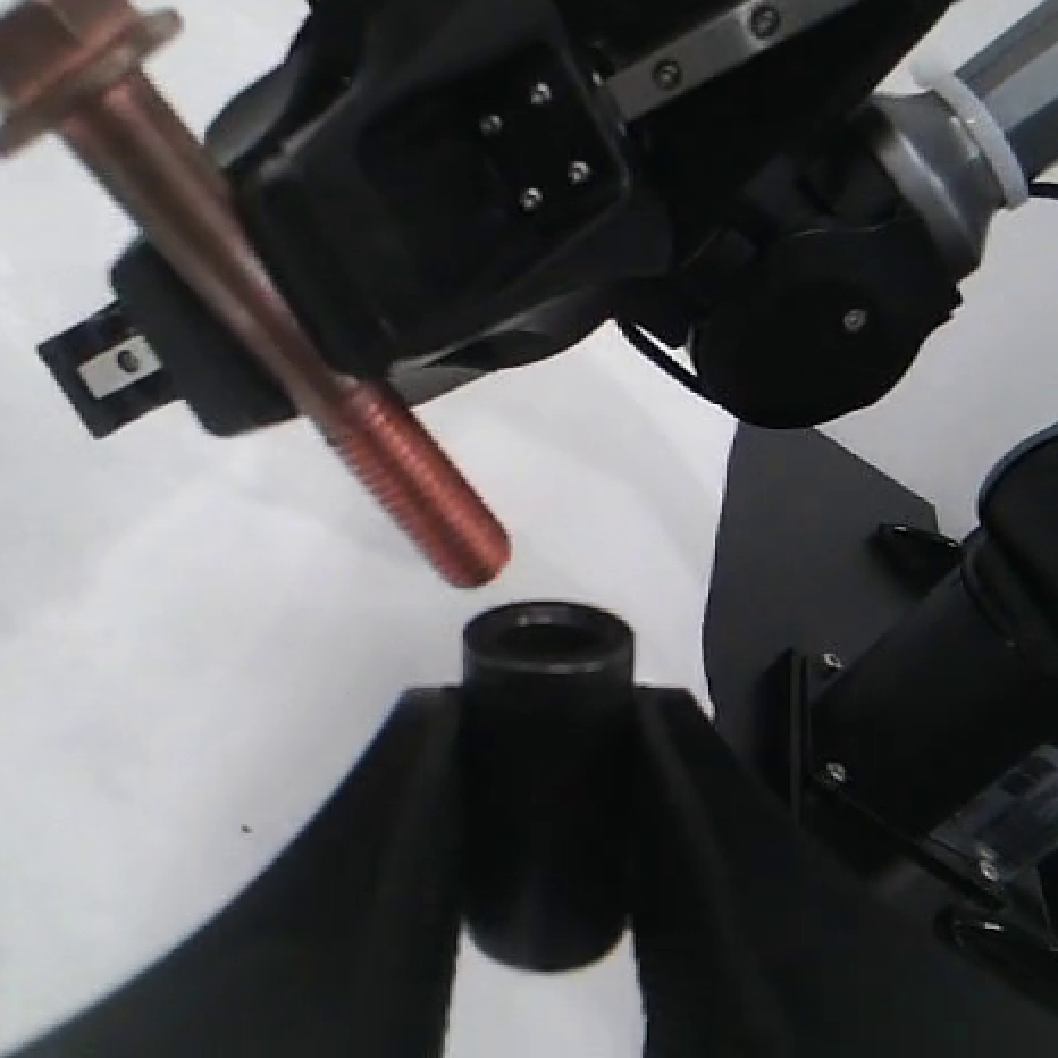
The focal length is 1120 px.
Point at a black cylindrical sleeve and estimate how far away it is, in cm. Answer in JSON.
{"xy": [543, 841], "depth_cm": 10.6}
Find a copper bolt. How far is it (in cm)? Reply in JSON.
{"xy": [239, 271], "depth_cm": 12.9}
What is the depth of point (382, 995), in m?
0.065
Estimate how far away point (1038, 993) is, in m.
0.400
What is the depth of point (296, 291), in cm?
13.1
